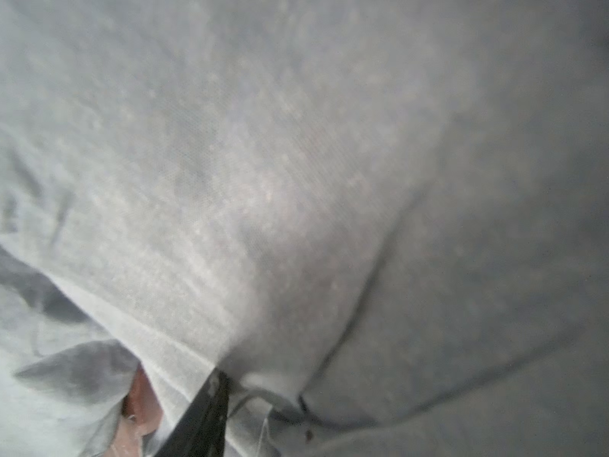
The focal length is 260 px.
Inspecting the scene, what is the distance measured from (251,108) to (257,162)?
1.2 cm

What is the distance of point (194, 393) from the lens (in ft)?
0.302

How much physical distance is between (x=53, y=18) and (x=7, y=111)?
28mm

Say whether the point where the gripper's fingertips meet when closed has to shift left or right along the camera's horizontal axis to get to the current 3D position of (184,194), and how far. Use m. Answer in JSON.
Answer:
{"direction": "left", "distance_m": 0.021}

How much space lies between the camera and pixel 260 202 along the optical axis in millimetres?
65

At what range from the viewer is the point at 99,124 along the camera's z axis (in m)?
0.065

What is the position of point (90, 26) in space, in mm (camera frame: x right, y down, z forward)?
(-54, -48, 59)

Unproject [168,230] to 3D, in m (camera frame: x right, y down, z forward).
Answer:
(-0.040, 0.001, 0.071)

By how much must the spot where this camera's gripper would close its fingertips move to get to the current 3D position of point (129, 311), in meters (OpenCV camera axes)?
(-0.048, -0.025, -0.012)

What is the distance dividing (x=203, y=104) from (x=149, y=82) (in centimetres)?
1.6

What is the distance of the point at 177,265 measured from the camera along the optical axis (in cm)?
7.5

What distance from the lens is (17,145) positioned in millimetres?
66

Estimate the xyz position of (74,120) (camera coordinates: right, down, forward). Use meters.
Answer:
(-0.064, -0.028, 0.065)

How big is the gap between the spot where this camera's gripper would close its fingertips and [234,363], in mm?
16

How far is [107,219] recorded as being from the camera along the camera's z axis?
7.0 cm

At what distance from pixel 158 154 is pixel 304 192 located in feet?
0.130

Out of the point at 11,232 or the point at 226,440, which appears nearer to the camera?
the point at 11,232

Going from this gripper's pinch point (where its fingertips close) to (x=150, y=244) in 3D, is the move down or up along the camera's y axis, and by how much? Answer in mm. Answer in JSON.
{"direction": "up", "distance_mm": 46}

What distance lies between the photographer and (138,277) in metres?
0.076

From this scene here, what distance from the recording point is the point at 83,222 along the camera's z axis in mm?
72

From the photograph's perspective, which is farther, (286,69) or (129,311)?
(129,311)

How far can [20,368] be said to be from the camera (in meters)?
0.113

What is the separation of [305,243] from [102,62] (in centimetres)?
6.8

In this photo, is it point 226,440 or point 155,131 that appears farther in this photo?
point 226,440

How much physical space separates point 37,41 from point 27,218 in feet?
0.152
